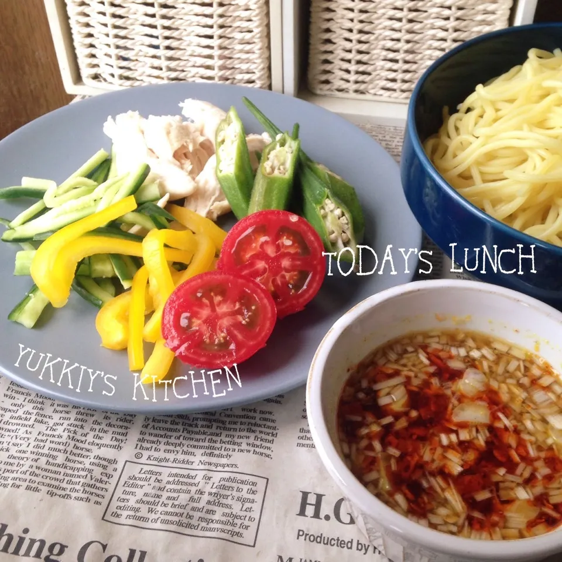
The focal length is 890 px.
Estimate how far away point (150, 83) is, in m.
0.573
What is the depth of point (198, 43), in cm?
54.9
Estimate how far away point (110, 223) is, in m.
0.472
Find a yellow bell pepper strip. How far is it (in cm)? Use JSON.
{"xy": [91, 249], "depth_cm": 45.0}
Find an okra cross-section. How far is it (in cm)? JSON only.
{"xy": [234, 163], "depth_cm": 49.6}
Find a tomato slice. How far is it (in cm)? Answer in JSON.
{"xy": [217, 319], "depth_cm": 42.0}
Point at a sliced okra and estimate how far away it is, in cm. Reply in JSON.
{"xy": [322, 175], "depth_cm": 48.9}
